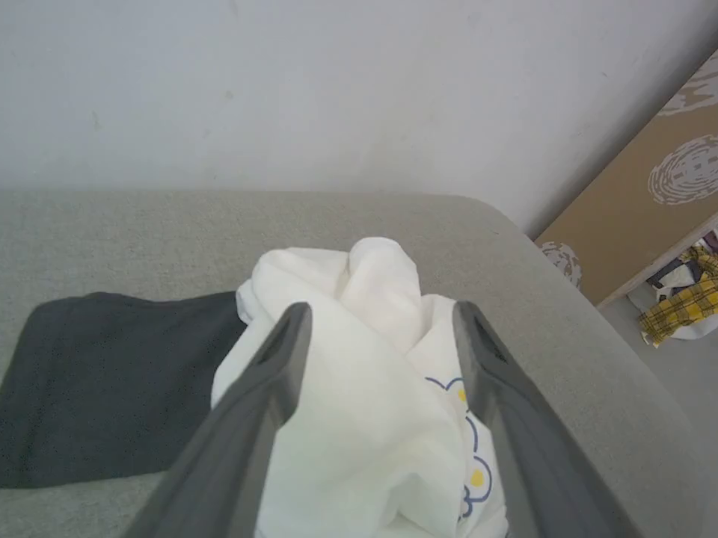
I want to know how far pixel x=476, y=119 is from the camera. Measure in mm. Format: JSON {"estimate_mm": 554}
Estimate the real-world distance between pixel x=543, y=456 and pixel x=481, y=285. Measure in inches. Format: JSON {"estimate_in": 14.4}
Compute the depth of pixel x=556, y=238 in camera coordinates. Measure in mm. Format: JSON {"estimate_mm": 1045}
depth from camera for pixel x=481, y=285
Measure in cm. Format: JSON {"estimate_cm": 40.7}
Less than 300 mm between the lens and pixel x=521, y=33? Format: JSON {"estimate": false}
